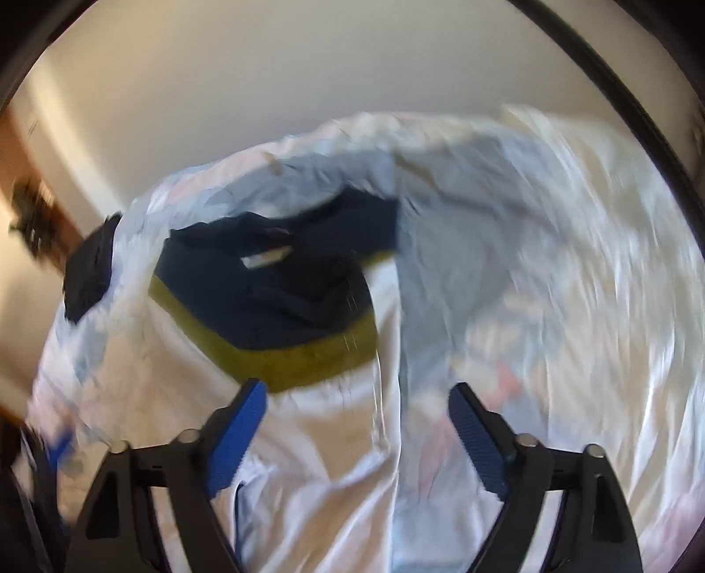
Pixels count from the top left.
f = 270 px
Find the depth of the spot at pixel (271, 197). Use centimeters.

33.5 centimetres

Find the distance between the spot at pixel (521, 392) and the camera. Use centimeters.

16.9 centimetres

What's the range from the camera to the spot at pixel (230, 94), in centimeters?

51.6 centimetres

